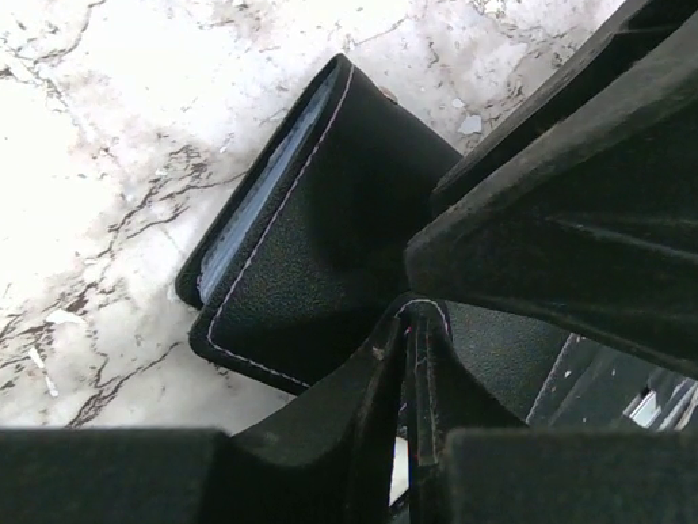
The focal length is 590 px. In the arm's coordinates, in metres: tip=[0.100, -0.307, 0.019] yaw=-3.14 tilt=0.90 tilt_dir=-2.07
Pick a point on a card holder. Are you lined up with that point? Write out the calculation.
Card holder: at (290, 278)
Spot straight below the gripper: (367, 313)
Offset right in the picture ≈ -0.028 m
Offset up in the picture ≈ 0.015 m
Picture right, in the arm's axes = (cos(yaw), sin(yaw)) = (cos(-3.14), sin(-3.14)) = (-1.000, -0.002)
Picture up, in the arm's axes = (-sin(yaw), cos(yaw)) = (0.002, -1.000)
Move = offset right × picture right + offset up × picture up = -0.028 × (-1.000, -0.002) + 0.015 × (0.002, -1.000) = (0.028, -0.015) m
New position = tip + move = (0.100, -0.307) + (0.028, -0.015) = (0.128, -0.322) m
Distance to move = √(0.028² + (-0.015)²) = 0.032 m
Lined up (within 0.02 m)? 0.032 ≥ 0.02, so no
